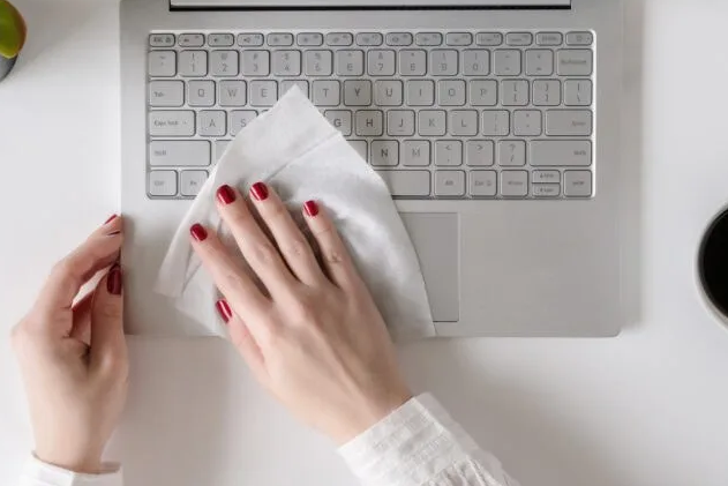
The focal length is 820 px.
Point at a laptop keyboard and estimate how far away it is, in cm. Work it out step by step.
Pixel: (388, 105)
Endpoints: (147, 90), (593, 116)
Apparent size = √((593 - 147)² + (116 - 90)²) = 447 px
Real size ≈ 25.5 cm
Distance = focal length × real size / apparent size = 820 × 25.5 / 447 = 46.8 cm
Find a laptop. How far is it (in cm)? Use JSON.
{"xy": [400, 95], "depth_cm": 46.9}
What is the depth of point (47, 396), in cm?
45.5
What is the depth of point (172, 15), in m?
0.47
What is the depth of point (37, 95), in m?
0.49
